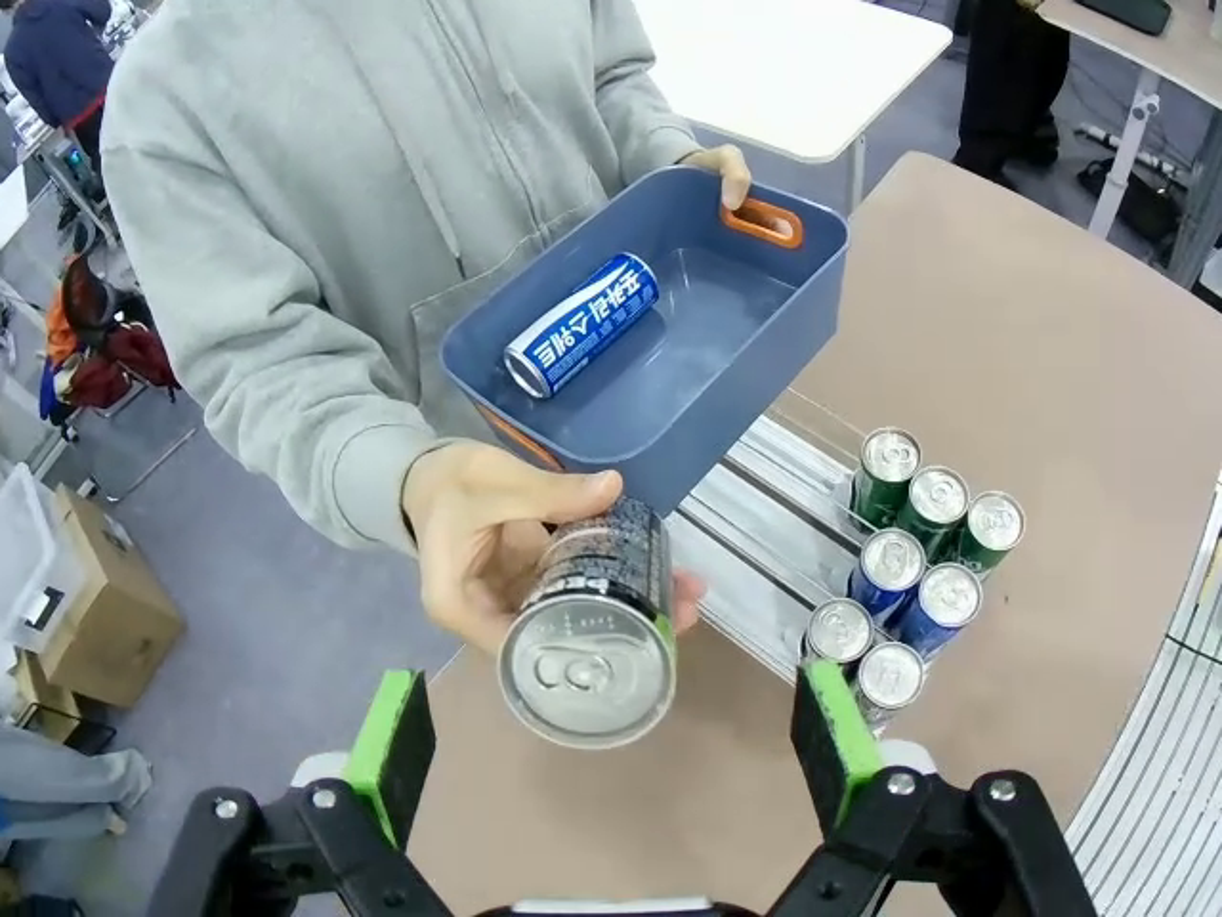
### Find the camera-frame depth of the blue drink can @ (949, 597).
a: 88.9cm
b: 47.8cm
b

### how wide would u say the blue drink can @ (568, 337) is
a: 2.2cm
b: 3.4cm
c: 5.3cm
c

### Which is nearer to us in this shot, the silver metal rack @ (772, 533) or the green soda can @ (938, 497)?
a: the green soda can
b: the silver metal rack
a

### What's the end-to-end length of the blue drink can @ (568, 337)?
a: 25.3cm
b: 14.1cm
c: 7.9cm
b

